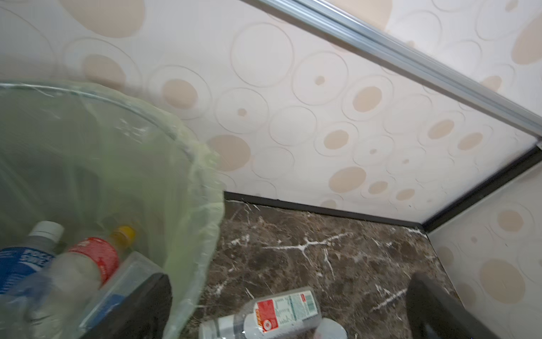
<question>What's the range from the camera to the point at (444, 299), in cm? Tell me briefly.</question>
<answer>7.8 centimeters.</answer>
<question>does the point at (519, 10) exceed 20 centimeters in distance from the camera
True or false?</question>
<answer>true</answer>
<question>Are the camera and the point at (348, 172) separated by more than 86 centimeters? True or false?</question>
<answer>false</answer>
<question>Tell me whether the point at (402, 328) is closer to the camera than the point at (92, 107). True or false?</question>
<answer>false</answer>
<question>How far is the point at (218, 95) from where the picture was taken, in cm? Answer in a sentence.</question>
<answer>The depth is 43.3 centimeters.</answer>
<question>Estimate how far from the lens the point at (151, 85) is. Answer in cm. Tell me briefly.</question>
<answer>40.8 centimeters, roughly.</answer>
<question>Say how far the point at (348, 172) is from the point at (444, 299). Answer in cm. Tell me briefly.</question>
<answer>Roughly 57.3 centimeters in a straight line.</answer>
